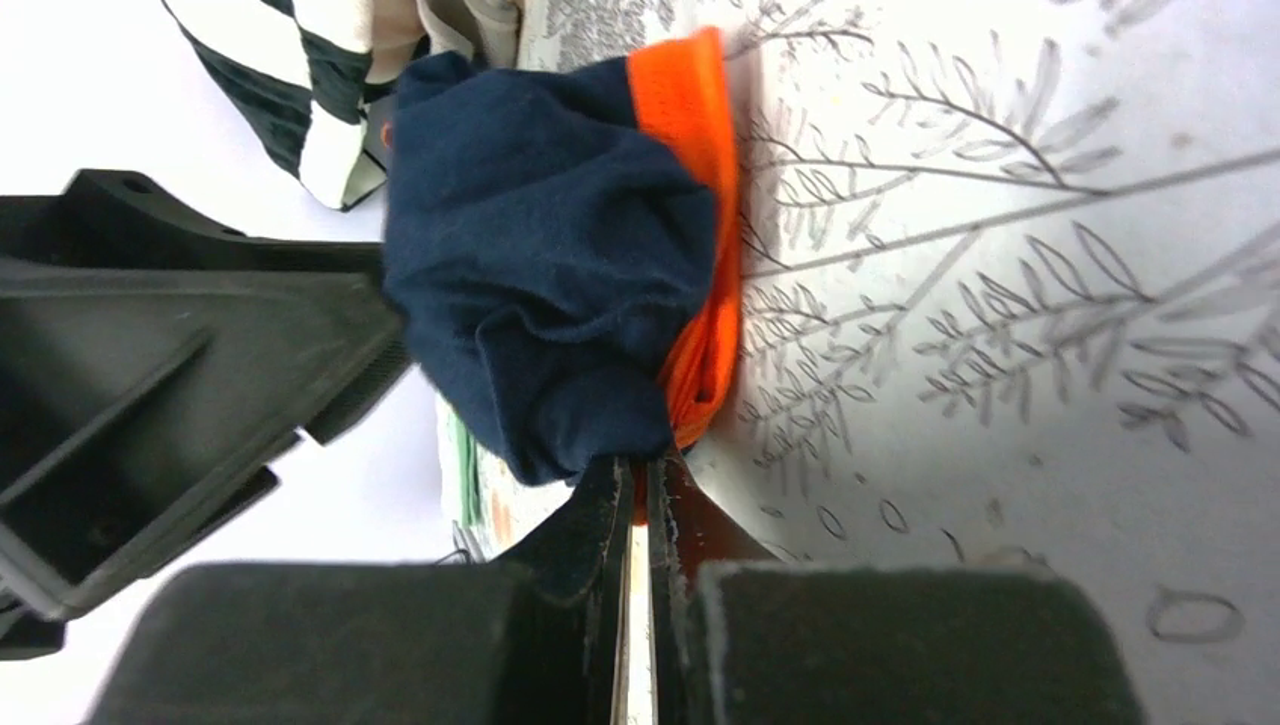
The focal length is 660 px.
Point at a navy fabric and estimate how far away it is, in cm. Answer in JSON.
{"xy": [553, 212], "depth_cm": 12.4}
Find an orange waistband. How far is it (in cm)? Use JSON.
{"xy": [678, 79], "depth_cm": 12.9}
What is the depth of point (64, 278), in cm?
11.7
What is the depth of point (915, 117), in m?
0.091
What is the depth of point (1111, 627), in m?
0.070
